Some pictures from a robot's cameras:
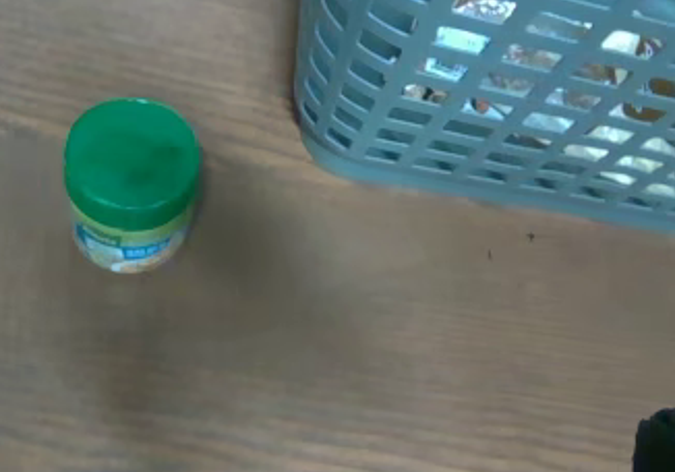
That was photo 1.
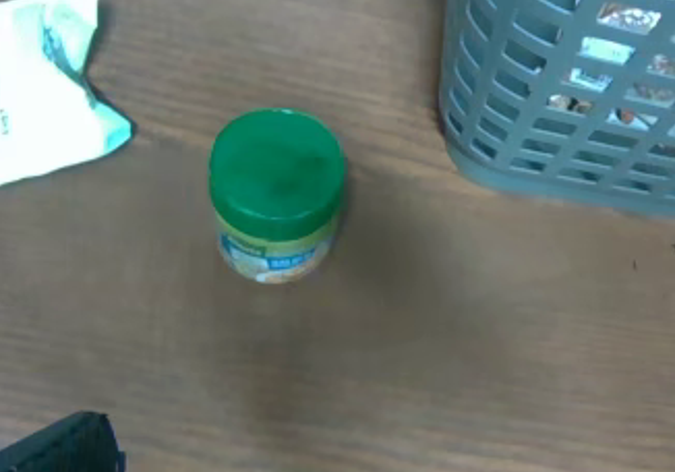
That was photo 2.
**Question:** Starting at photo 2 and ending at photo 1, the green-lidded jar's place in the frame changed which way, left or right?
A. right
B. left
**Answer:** B.

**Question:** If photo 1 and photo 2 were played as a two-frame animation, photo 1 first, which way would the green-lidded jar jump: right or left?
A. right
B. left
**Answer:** A.

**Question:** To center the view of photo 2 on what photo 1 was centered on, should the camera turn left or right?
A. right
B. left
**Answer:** A.

